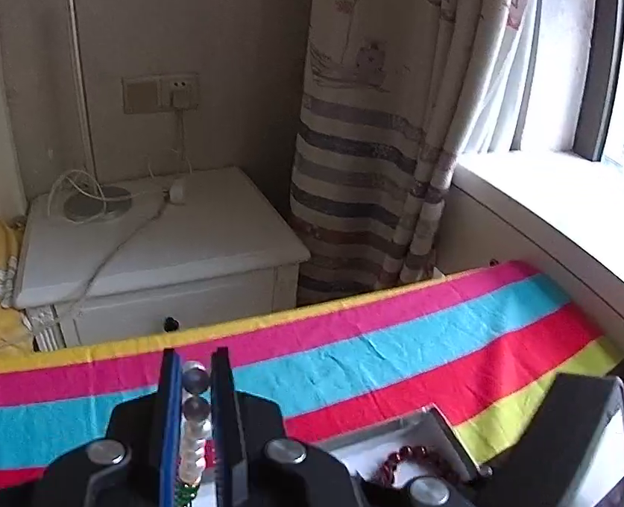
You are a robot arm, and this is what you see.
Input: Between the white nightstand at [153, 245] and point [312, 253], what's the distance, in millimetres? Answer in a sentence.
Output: The distance separating the white nightstand at [153, 245] and point [312, 253] is roughly 313mm.
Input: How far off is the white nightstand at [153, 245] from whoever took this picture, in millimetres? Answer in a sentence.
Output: The white nightstand at [153, 245] appears at a camera distance of 796mm.
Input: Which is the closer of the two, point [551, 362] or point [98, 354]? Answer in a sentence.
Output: Between point [551, 362] and point [98, 354], the one more in the foreground is point [98, 354].
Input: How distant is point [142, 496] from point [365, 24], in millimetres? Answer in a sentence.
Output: Measured point to point, point [365, 24] and point [142, 496] are 828mm apart.
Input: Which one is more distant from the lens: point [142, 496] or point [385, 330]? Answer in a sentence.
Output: Of point [142, 496] and point [385, 330], the one sitting further away is point [385, 330].
